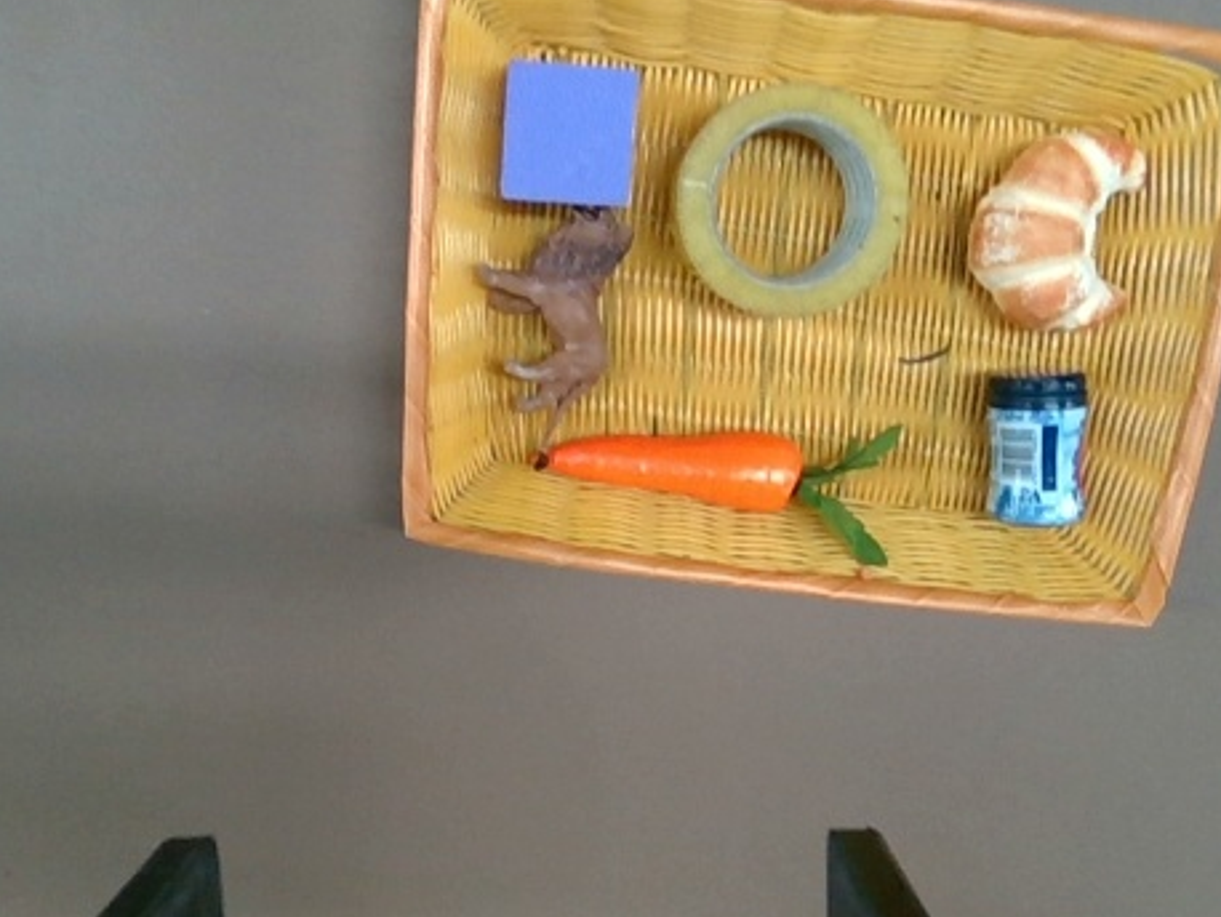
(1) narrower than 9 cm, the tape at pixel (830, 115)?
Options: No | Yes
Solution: No
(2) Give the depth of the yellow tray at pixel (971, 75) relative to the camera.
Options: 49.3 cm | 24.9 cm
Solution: 49.3 cm
